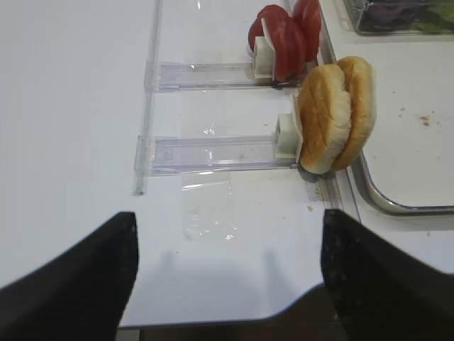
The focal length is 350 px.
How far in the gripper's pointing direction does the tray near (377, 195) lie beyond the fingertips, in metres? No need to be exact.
Approximately 0.15m.

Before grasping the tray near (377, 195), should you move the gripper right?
Yep.

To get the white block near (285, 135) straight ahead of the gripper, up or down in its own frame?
Down.

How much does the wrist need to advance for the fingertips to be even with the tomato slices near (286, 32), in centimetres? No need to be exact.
Approximately 25cm.

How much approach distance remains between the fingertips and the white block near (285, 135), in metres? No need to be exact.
Approximately 0.18m.

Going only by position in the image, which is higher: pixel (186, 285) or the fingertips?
The fingertips.

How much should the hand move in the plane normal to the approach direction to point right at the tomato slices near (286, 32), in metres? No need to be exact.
0.06m to the right and 0.06m up.

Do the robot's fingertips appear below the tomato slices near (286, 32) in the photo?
Yep.

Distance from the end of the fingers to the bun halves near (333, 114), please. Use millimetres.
Approximately 158mm.

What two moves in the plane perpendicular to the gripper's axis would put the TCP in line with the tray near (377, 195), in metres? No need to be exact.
0.12m to the right and 0.07m down.

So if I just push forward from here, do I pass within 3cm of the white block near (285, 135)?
Nope.

